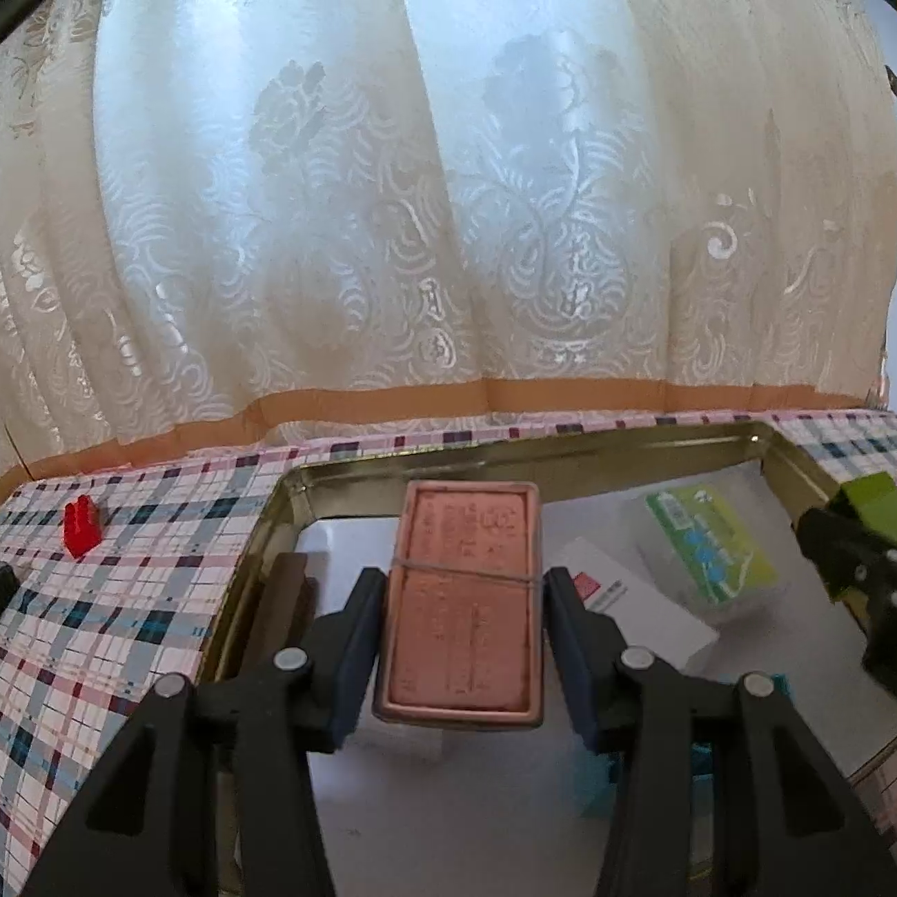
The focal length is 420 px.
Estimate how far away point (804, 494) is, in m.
0.184
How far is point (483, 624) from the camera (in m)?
0.104
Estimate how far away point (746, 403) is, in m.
0.325
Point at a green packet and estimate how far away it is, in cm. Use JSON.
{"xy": [711, 553], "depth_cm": 16.1}
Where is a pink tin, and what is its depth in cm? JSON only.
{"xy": [463, 601], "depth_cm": 10.8}
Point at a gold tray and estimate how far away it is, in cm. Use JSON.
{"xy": [797, 477], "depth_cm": 18.9}
